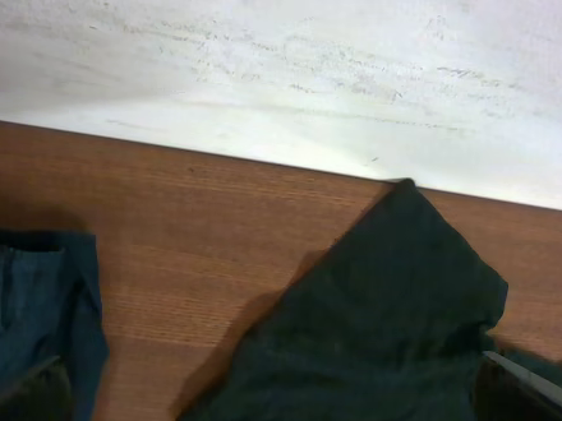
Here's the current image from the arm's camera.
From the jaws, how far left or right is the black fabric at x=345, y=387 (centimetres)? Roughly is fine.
right: 5 centimetres
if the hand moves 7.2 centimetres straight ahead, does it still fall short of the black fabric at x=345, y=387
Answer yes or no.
yes
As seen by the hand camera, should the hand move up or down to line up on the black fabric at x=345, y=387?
down
